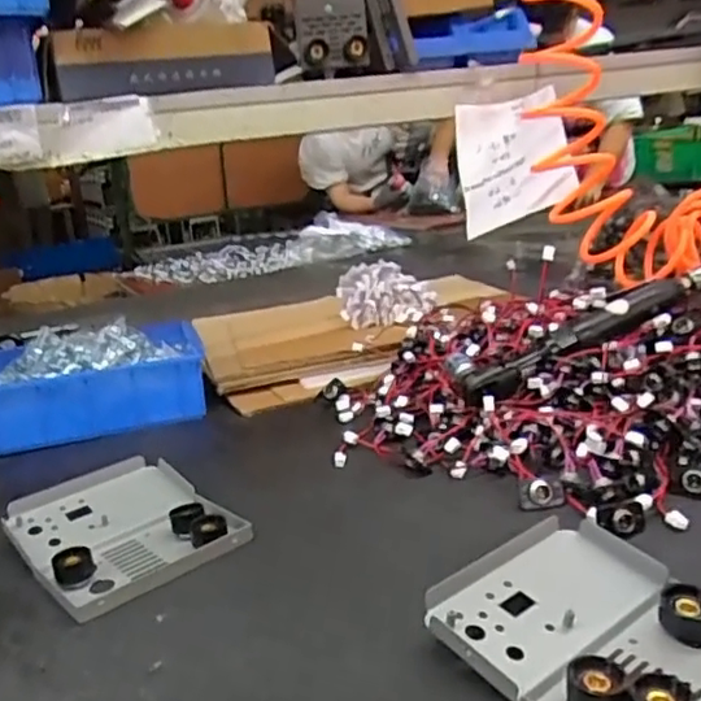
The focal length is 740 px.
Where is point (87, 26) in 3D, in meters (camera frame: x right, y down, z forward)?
(-0.300, -0.368, 0.829)

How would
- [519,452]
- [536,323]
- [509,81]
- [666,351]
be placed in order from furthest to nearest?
[509,81], [536,323], [666,351], [519,452]

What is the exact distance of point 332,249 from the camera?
2.21 m

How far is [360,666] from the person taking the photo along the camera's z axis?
17.47 inches

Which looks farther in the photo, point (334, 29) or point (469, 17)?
point (469, 17)

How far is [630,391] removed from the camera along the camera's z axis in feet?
2.47

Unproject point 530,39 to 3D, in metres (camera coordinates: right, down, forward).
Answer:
(0.270, -0.471, 1.157)

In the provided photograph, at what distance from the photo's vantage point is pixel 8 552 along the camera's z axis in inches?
24.13

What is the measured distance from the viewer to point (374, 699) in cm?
41.3

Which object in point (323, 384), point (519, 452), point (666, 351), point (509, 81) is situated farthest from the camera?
point (509, 81)

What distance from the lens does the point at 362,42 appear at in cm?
98.7

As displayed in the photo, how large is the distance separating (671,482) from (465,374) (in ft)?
0.78

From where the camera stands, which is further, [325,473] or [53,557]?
[325,473]

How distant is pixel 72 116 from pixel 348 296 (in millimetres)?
475

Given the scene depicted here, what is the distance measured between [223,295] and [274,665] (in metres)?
1.53

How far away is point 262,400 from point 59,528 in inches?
14.24

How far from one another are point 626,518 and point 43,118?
73.0 centimetres

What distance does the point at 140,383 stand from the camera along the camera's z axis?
2.932 feet

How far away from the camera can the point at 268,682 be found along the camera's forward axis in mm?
435

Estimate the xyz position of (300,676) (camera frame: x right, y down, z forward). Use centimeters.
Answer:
(-3.0, 19.7, 43.6)

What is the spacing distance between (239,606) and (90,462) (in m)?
0.41

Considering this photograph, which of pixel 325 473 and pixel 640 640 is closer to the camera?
pixel 640 640

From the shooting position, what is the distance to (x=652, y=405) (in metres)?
0.71
